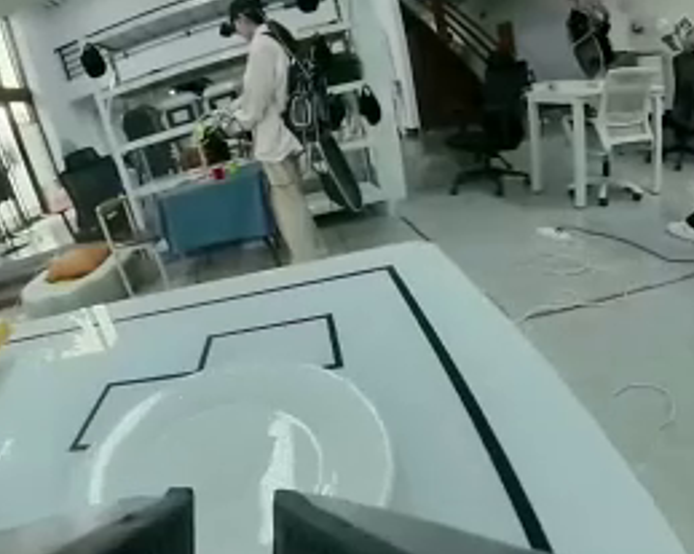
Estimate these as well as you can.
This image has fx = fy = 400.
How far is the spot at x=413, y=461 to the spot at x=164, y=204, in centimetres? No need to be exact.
I get 221 centimetres.
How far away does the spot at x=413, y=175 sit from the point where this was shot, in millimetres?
Maybe 4151 millimetres.
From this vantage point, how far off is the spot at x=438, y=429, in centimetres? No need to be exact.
Approximately 19 centimetres.
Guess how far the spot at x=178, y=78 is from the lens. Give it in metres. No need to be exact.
The spot at x=178, y=78 sits about 2.76 metres away.
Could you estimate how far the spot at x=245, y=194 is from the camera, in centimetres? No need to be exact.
Estimated at 212 centimetres.
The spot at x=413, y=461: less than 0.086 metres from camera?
No.
